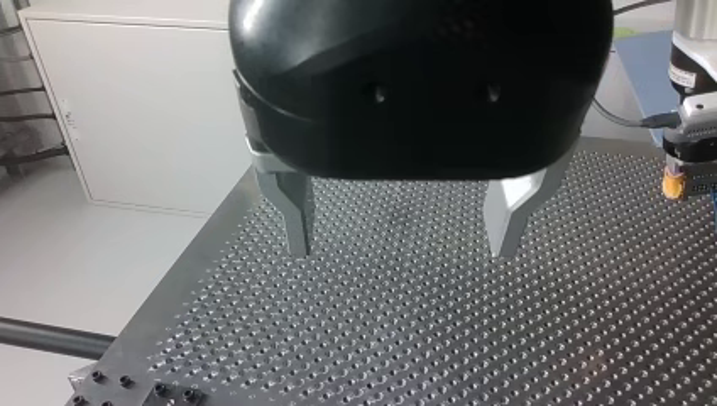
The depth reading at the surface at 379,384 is 20.2 inches.
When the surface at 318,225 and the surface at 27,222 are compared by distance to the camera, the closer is the surface at 318,225.
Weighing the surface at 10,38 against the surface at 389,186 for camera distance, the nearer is the surface at 389,186.
